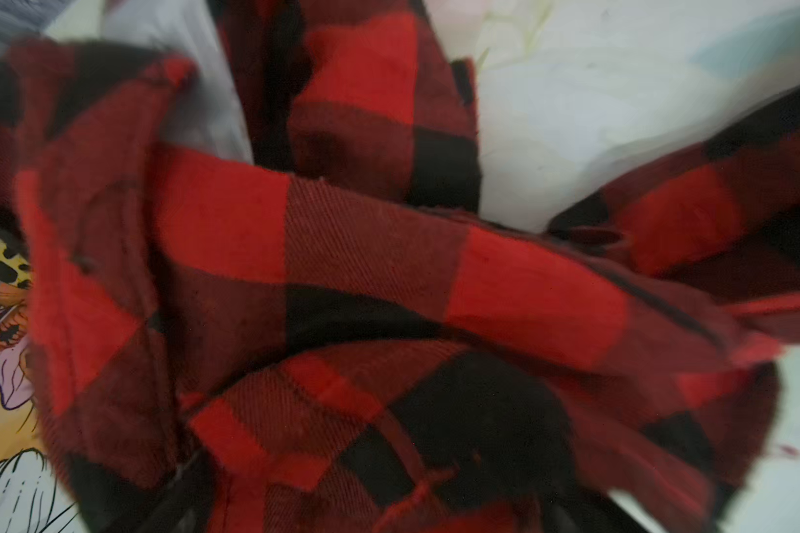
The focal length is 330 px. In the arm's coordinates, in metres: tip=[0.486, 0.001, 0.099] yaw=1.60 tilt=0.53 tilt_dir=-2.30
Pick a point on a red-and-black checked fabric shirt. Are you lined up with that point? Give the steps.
Red-and-black checked fabric shirt: pixel (212, 298)
Where the gripper would land: (438, 371)
Gap right in the picture ≈ -0.030 m
Gap up in the picture ≈ 0.049 m
Picture right, in the arm's axes = (cos(yaw), sin(yaw)) = (cos(1.60), sin(1.60)) = (-0.029, 1.000)
Picture up, in the arm's axes = (-sin(yaw), cos(yaw)) = (-1.000, -0.029)
Move = gap right · picture right + gap up · picture up = -0.030 · (-0.029, 1.000) + 0.049 · (-1.000, -0.029) = (-0.048, -0.031) m
Target = tip + move = (0.486, 0.001) + (-0.048, -0.031) = (0.438, -0.030) m
Length of the move = √((-0.048)² + (-0.031)²) = 0.057 m
Lined up (within 0.02 m)? 0.057 ≥ 0.02, so no
